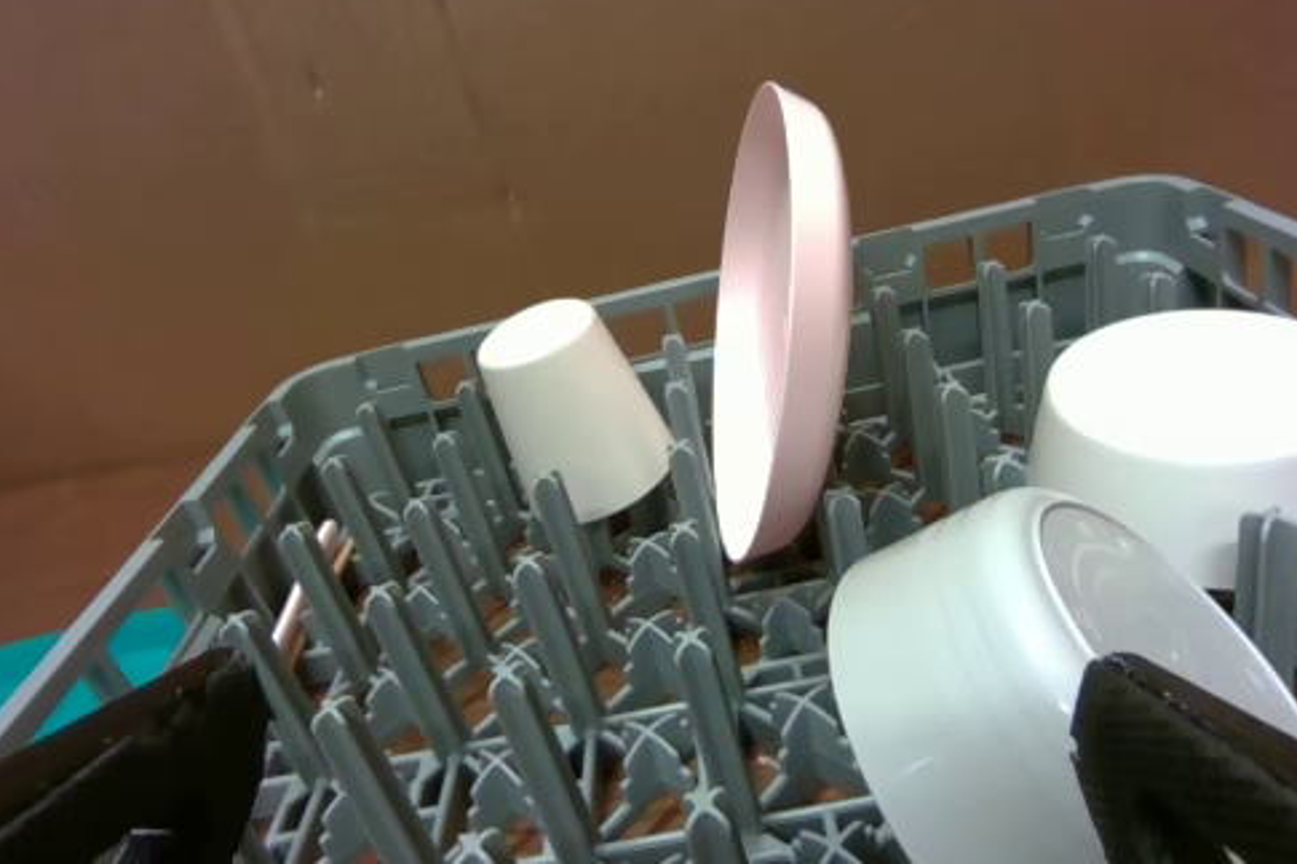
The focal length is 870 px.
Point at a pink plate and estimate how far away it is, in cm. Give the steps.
Position in the image: (792, 191)
Edges: (763, 552), (801, 98)
Size in pixels = √((801 − 763)² + (552 − 98)²) = 456 px
Real size ≈ 15.3 cm
Depth = focal length × real size / size in pixels = 870 × 15.3 / 456 = 29.2 cm
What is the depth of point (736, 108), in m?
0.560
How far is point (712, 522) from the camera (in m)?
0.364
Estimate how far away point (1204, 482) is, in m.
0.256
